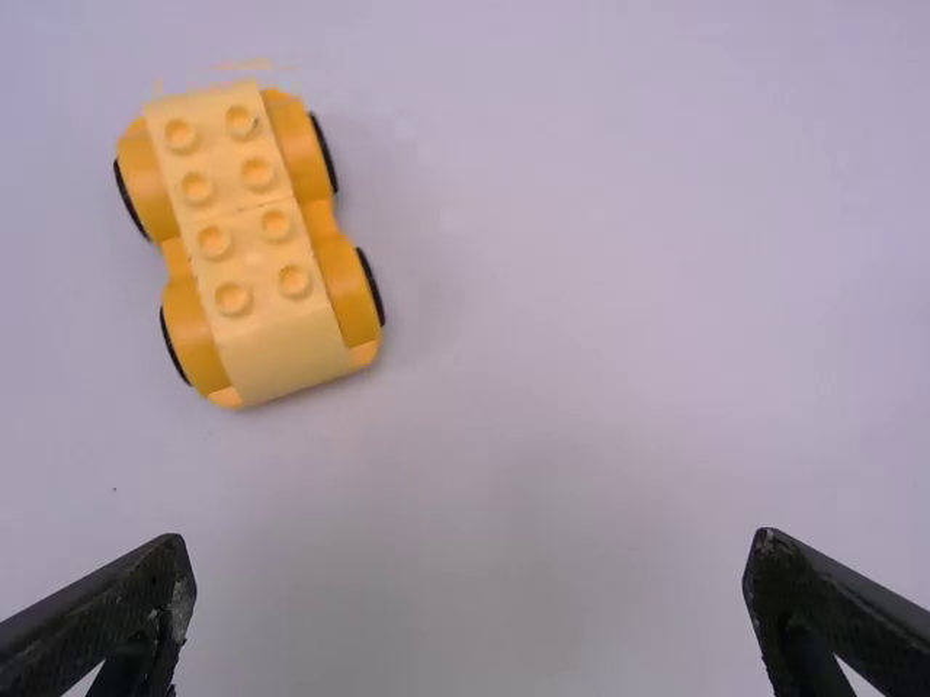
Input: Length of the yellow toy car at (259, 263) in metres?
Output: 0.088 meters
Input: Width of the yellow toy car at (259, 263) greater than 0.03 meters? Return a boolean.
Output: true
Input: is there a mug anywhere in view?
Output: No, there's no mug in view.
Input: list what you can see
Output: A yellow toy car with studs on top, a pale surface, and two black gripper fingers.
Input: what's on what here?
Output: toy car on the pale surface
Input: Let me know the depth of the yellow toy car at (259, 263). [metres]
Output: 0.151 meters
